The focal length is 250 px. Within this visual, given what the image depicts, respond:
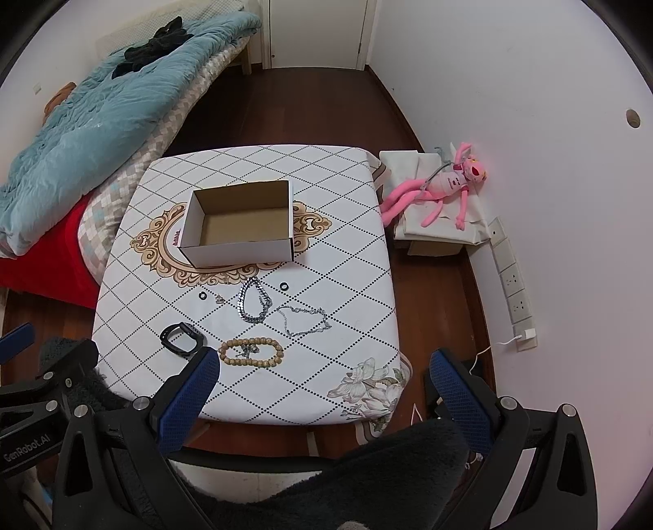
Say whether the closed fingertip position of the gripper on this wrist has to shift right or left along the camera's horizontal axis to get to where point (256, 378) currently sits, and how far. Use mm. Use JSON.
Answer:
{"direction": "left", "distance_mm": 101}

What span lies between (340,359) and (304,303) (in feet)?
0.34

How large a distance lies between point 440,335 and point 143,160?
1114 mm

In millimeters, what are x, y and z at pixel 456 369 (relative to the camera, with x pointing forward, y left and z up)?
(85, -52, -37)

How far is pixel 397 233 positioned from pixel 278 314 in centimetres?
53.8

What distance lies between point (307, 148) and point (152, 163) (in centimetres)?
41.4

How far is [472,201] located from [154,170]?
993 mm

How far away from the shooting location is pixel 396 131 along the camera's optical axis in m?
1.32

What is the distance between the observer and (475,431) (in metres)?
0.06

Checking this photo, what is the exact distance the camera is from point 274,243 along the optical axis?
0.35 m

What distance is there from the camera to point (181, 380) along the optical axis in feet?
0.25

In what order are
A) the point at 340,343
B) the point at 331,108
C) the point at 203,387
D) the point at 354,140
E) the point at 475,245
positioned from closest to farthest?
the point at 203,387 → the point at 340,343 → the point at 475,245 → the point at 354,140 → the point at 331,108

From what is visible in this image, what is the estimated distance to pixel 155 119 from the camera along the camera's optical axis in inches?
19.76

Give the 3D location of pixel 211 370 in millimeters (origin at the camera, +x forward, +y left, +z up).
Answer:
(99, 51, -42)

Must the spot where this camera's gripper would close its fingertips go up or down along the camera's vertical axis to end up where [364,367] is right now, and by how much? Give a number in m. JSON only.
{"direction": "down", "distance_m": 0.097}

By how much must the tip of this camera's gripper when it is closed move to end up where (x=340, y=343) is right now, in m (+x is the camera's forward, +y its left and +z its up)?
(0.235, -0.022, -0.062)

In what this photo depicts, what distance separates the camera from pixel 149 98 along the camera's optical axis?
0.46m

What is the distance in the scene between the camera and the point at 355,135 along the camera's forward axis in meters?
1.26

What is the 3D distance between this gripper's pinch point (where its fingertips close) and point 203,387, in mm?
67

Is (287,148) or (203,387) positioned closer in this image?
(203,387)

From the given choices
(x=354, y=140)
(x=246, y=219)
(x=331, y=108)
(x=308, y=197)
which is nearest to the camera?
(x=246, y=219)

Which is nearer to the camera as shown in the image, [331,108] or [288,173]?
[288,173]

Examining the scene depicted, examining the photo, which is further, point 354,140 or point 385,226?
point 354,140

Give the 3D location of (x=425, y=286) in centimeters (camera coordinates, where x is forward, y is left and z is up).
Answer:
(89.8, -37.7, -3.6)

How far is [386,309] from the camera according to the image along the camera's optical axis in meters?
0.39

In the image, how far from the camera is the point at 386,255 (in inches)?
17.00

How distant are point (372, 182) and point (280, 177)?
193mm
